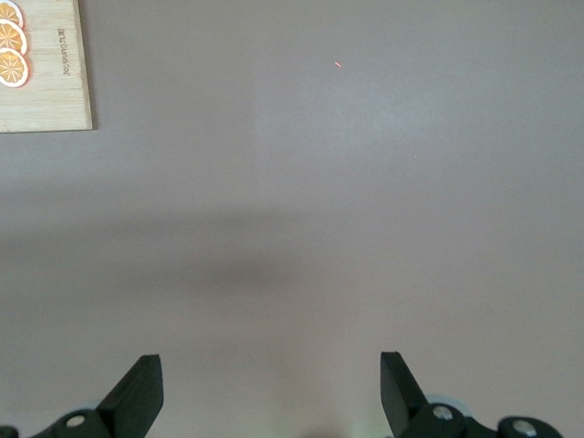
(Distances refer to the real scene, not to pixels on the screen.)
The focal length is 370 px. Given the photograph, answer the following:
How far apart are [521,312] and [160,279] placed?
0.65 metres

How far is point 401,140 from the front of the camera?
0.61m

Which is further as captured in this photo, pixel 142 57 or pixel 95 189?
pixel 95 189

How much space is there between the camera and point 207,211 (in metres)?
0.65

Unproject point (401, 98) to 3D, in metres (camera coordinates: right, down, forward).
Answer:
(0.177, -0.195, 0.600)

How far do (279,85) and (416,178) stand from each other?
0.895 ft

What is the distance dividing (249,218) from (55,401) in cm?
53.8

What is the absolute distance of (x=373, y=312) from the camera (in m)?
0.66

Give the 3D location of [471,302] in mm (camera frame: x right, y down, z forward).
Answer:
(317, 147, 649)

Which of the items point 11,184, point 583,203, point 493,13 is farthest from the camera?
point 11,184

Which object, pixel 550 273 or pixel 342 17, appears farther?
pixel 550 273

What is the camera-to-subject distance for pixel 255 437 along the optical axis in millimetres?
716

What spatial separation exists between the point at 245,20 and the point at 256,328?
0.52 meters

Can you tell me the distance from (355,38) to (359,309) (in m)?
0.46

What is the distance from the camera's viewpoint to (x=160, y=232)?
65.8cm

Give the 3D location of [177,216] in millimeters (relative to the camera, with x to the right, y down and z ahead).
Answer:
(-201, -4, 652)

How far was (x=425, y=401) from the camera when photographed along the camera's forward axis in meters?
0.11

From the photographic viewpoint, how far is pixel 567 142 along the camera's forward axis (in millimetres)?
597

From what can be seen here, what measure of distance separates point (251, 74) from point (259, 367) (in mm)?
520

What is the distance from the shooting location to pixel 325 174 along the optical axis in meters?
0.63

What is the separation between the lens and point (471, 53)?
583mm

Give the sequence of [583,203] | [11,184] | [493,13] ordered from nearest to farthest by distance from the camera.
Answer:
1. [493,13]
2. [583,203]
3. [11,184]
